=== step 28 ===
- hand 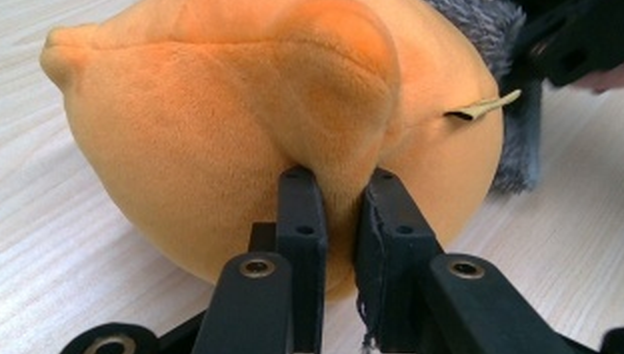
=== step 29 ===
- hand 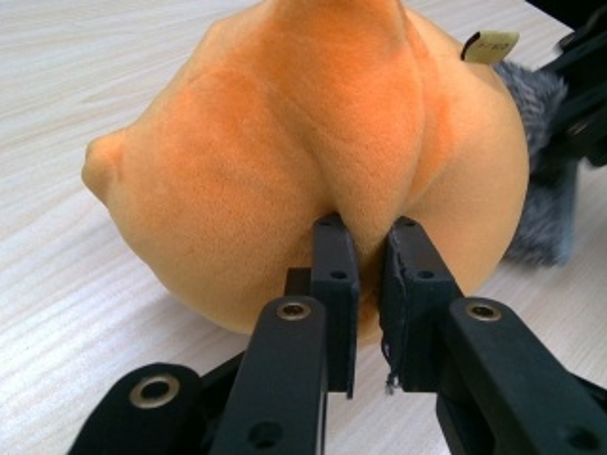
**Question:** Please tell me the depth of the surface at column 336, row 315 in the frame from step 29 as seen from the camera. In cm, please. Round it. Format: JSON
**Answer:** {"value_cm": 8}

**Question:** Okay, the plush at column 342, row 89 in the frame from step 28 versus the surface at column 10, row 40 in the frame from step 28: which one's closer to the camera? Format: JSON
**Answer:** {"value": "plush at column 342, row 89 in the frame from step 28"}

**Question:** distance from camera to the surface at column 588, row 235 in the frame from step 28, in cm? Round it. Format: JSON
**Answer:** {"value_cm": 23}

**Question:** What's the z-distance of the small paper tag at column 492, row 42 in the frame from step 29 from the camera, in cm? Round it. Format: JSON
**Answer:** {"value_cm": 13}

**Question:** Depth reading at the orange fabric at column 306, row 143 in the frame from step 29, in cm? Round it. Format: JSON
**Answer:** {"value_cm": 10}

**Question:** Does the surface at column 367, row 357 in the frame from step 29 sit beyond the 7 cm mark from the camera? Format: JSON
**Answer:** {"value": true}

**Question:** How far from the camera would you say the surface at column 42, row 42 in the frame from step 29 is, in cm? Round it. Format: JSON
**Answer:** {"value_cm": 27}

